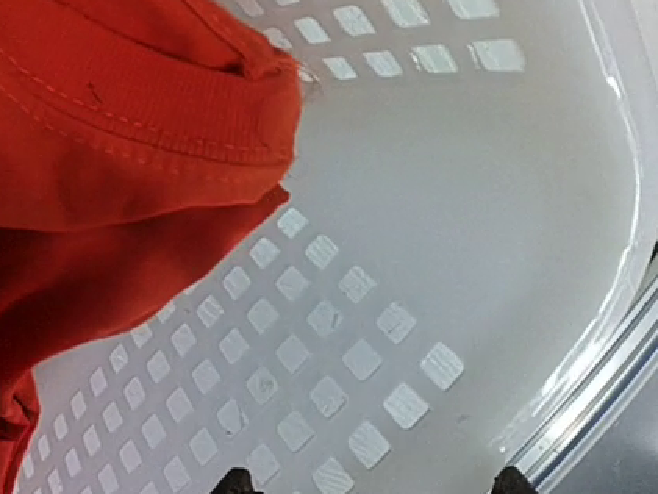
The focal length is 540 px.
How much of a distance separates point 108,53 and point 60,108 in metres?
0.01

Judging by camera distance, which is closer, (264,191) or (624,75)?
(624,75)

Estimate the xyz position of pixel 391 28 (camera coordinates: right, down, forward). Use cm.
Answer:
(1.0, -3.7, 8.5)

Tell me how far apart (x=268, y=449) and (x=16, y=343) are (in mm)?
61

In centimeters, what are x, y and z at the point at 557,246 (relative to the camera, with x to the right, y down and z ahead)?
(4.0, 0.0, 8.8)

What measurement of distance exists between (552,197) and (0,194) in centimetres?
9.3

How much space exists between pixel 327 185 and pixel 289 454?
0.197 feet

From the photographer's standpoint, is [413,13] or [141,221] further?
[141,221]

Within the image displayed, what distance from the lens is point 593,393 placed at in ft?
0.96

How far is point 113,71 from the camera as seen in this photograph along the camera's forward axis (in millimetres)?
86

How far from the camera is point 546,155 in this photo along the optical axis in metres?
0.08

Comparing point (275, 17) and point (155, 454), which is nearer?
point (275, 17)

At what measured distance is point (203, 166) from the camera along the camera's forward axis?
3.90 inches

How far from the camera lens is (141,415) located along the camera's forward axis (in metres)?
0.13

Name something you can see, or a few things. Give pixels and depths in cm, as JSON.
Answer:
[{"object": "orange shirt", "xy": [50, 136], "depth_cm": 8.2}]

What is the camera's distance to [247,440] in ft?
0.37

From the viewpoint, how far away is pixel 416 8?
0.250ft

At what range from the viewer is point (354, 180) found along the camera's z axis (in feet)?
0.38
